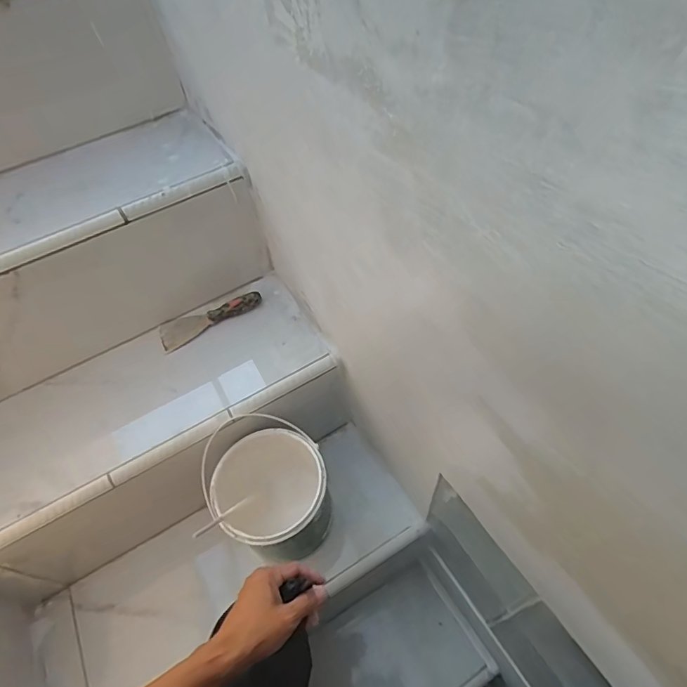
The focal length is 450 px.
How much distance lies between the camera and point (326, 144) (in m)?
0.45

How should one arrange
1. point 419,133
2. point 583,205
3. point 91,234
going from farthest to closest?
point 91,234
point 419,133
point 583,205

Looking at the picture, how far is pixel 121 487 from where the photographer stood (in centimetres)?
70.8

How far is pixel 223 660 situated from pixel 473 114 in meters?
0.50

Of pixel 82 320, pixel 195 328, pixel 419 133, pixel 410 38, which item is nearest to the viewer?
pixel 410 38

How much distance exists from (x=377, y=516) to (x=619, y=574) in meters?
0.53

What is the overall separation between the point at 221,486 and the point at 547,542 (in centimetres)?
48.7

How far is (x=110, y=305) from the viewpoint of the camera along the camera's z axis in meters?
0.78

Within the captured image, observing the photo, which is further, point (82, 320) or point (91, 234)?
point (82, 320)

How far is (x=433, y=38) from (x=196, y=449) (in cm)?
65.4

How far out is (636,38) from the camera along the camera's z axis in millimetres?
175

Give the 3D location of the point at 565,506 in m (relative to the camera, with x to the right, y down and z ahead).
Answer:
(0.190, 0.140, 0.388)

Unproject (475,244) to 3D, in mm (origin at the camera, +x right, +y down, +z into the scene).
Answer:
(92, -69, 314)

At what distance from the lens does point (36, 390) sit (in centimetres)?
80.8

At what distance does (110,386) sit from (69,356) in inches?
3.45

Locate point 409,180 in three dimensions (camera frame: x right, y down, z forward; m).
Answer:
(0.051, -0.124, 0.345)

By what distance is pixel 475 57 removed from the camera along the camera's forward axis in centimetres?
24.7

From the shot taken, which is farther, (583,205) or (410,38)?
(410,38)

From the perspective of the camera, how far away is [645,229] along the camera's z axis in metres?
0.21

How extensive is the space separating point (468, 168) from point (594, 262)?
96mm

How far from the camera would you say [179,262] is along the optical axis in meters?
0.80

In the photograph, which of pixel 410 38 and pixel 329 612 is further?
pixel 329 612

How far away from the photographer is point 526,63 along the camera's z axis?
223 millimetres
